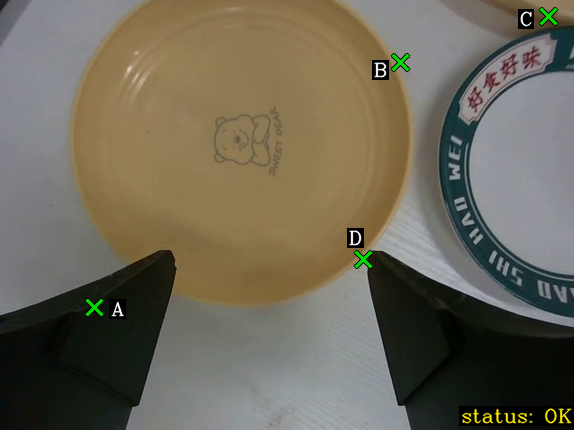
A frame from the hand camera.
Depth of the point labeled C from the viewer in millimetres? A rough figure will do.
222 millimeters
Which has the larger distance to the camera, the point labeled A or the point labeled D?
the point labeled D
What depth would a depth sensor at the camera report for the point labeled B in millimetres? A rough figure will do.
232 millimeters
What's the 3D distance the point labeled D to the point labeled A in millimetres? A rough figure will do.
166 millimeters
